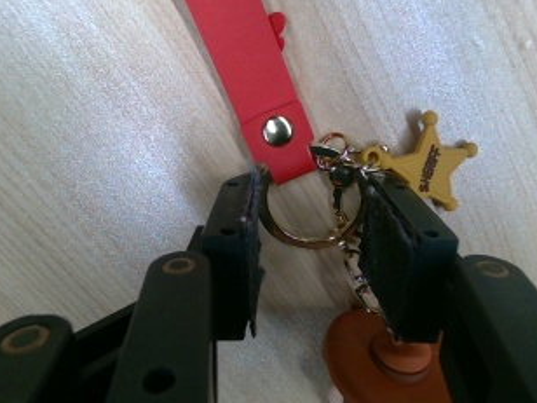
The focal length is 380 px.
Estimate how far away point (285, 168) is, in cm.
10.0
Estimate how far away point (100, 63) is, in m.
0.093
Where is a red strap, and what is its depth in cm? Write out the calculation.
Pixel: (243, 40)
Opposite edges: (224, 87), (283, 61)
Span in pixels = √((283 - 224)² + (87 - 61)²) = 64 px
Actual span ≈ 1.6 cm
Depth = focal length · actual span / span in pixels = 380 · 1.6 / 64 = 9.5 cm
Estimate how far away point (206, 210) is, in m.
0.107
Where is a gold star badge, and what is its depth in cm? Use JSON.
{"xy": [426, 168], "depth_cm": 10.5}
